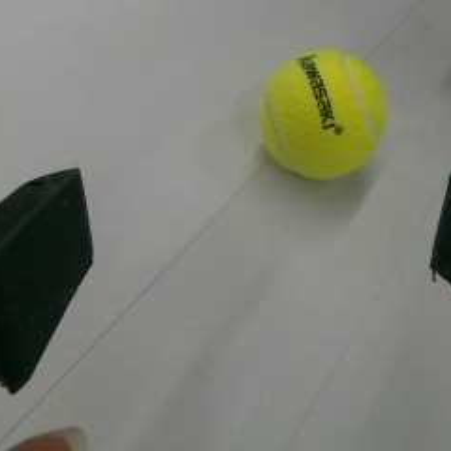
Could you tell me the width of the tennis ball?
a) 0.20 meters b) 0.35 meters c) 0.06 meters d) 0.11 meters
c) 0.06 meters
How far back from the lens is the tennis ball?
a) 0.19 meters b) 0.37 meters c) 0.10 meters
a) 0.19 meters
